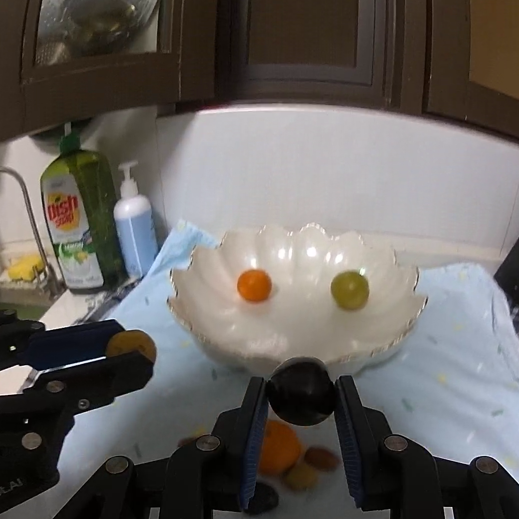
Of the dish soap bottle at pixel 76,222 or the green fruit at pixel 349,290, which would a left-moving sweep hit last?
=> the dish soap bottle
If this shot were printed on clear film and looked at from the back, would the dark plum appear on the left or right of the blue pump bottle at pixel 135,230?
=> left
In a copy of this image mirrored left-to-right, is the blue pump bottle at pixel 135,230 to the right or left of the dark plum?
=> right
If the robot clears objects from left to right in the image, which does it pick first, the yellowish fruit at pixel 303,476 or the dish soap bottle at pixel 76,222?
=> the dish soap bottle
